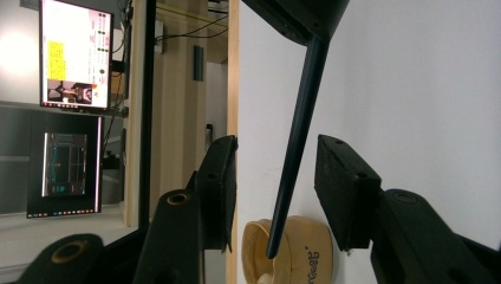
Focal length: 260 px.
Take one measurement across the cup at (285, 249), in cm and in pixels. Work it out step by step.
Real size ≈ 9.7 cm
Edges: (242, 249), (332, 249)
Size in the image = 332 - 242 = 90 px
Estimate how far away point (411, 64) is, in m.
0.205
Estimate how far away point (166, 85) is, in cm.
146.6
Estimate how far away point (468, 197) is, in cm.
17.0
